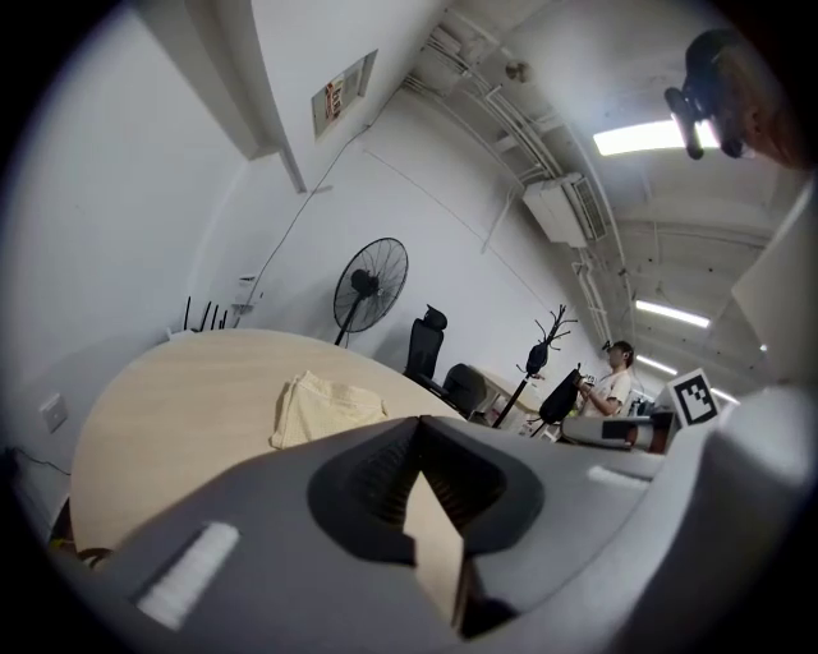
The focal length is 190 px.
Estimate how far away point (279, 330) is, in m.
1.511
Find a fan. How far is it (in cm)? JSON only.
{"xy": [371, 285], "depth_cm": 139.6}
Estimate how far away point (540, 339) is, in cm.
301.8
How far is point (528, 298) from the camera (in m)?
2.617
